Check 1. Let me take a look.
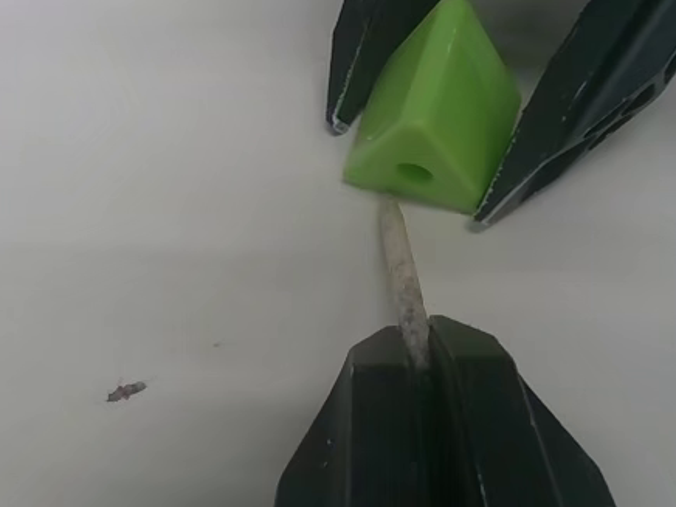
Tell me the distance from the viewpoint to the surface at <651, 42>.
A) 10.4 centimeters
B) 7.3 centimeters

A

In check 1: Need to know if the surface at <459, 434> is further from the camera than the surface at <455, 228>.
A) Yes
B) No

B

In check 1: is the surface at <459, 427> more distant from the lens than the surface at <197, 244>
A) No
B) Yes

A

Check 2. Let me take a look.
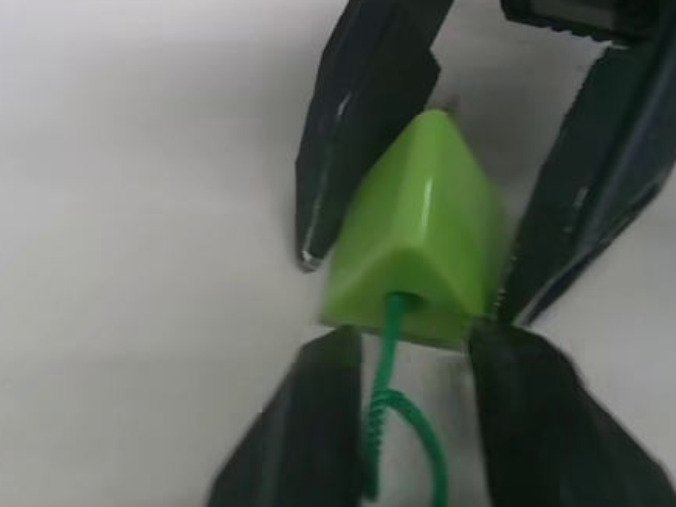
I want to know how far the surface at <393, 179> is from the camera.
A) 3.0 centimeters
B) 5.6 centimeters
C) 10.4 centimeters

C

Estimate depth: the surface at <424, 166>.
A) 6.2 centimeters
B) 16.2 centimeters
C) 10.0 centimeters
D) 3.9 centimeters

C

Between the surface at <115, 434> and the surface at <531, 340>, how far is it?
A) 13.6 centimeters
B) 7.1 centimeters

B

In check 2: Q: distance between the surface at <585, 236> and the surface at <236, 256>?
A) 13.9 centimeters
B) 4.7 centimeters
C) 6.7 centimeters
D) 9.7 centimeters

C

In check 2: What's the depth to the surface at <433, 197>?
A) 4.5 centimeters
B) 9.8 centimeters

B

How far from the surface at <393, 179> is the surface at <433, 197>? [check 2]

0.9 centimeters

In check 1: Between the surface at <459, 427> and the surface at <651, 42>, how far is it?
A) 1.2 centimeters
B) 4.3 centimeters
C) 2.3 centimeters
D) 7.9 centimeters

D

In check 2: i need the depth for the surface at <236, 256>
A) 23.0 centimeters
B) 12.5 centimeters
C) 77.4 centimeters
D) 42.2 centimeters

B

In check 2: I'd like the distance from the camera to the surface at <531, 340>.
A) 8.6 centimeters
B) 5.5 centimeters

A

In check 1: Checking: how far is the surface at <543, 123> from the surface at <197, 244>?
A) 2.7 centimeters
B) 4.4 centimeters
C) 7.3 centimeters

C

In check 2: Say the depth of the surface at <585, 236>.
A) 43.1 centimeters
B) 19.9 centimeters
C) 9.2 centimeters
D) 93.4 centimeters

C

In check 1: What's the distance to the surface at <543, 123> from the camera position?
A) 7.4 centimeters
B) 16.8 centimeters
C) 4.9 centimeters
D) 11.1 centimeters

D

